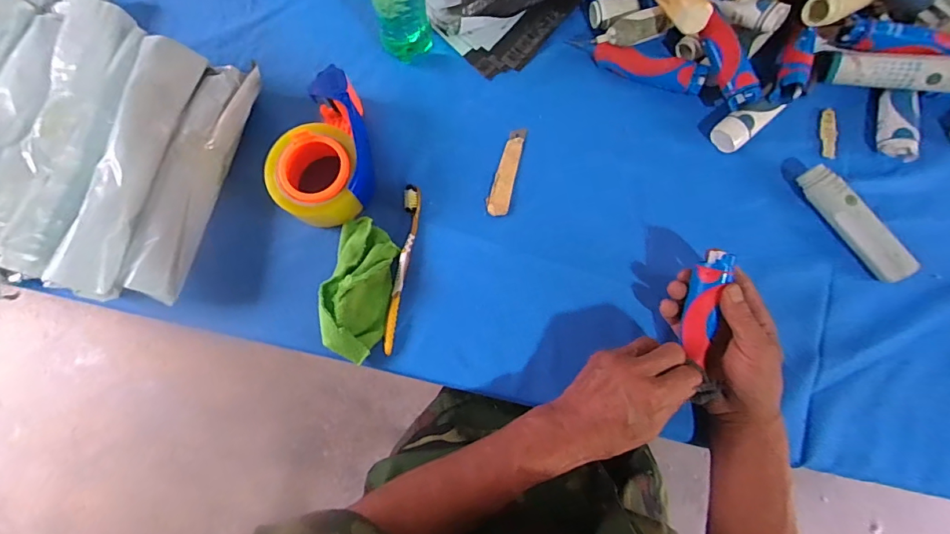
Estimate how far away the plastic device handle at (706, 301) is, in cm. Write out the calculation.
Edge pixels: (724, 251), (687, 356)
Actual size parallel to the image plane: about 10.7 cm
Size in the image = sqrt((724 - 687)^2 + (356 - 251)^2) = 111 px
Focal length: about 450 px
Depth = focal length * actual size / size in the image = 450 * 10.7 / 111 = 43.4 cm
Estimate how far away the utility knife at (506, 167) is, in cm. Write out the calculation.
Edge pixels: (515, 130), (495, 217)
Actual size parallel to the image plane: about 10.2 cm
Size in the image = sqrt((515 - 495)^2 + (217 - 130)^2) = 89 px
Depth = focal length * actual size / size in the image = 450 * 10.2 / 89 = 51.6 cm
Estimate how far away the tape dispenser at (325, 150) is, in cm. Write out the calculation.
Edge pixels: (331, 64), (331, 227)
Actual size parallel to the image plane: about 18.0 cm
Size in the image = 227 - 64 = 163 px
Depth = focal length * actual size / size in the image = 450 * 18.0 / 163 = 49.7 cm
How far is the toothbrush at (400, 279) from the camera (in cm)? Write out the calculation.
Edge pixels: (414, 186), (390, 354)
Actual size parallel to the image plane: about 18.4 cm
Size in the image = sqrt((414 - 390)^2 + (354 - 186)^2) = 170 px
Depth = focal length * actual size / size in the image = 450 * 18.4 / 170 = 48.7 cm
